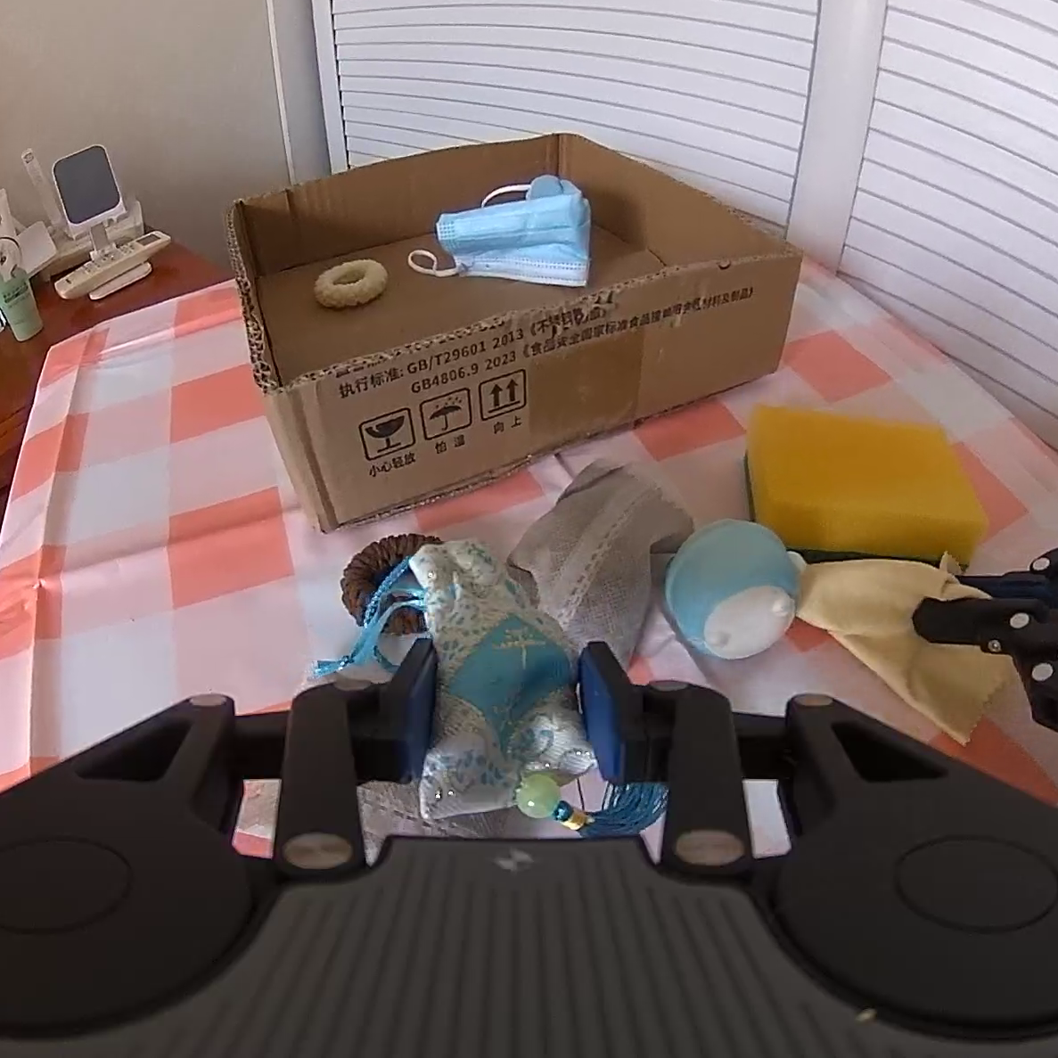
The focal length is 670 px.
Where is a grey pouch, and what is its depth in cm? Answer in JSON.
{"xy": [602, 551], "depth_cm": 22.8}
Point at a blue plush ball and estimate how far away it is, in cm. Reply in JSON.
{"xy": [731, 600], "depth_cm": 20.0}
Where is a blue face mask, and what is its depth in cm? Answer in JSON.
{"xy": [521, 248], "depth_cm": 36.3}
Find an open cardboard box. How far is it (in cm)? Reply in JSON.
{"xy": [539, 381], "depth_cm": 26.5}
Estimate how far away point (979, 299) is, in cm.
39.5
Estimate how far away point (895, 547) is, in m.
0.234
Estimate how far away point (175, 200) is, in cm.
81.6
